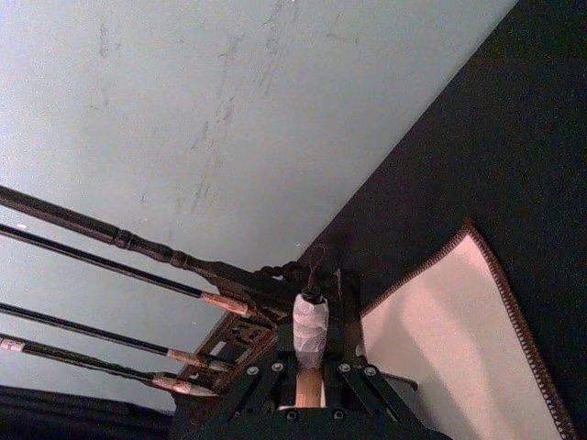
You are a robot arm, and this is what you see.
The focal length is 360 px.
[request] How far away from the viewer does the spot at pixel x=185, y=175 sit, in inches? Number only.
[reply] 16.4
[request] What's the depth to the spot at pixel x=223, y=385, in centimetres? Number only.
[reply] 41.7
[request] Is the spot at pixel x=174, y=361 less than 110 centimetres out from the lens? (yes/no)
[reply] yes
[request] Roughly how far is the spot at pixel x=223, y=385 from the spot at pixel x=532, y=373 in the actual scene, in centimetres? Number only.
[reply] 33.7
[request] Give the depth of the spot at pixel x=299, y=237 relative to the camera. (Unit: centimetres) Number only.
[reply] 48.4
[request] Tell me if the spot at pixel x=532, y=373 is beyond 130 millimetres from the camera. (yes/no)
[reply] yes
